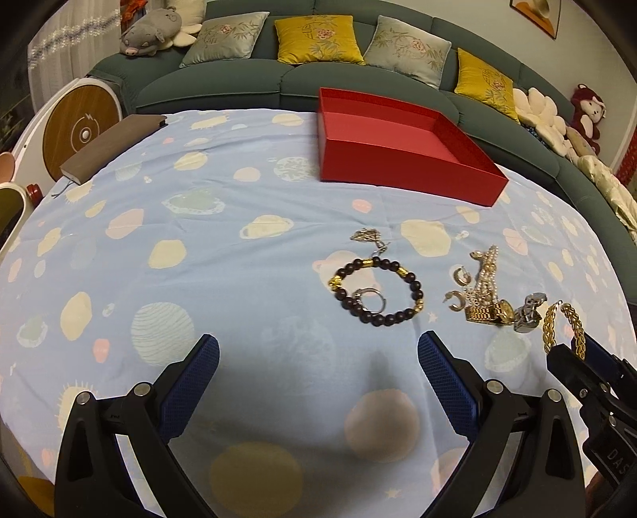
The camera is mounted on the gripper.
### What's the camera depth reading for pixel (122, 294)?
approx. 5.8 inches

### What's the camera depth reading for pixel (215, 161)?
approx. 10.2 inches

### What's the camera depth reading for pixel (345, 238)?
approx. 8.0 inches

### What's the camera depth reading for pixel (401, 331)?
approx. 6.3 inches

### What's the camera depth reading for pixel (385, 350)?
approx. 5.9 inches

### What's the camera depth reading for pixel (412, 226)?
approx. 8.8 inches

### Camera distance of pixel (450, 221)?
approx. 9.3 inches

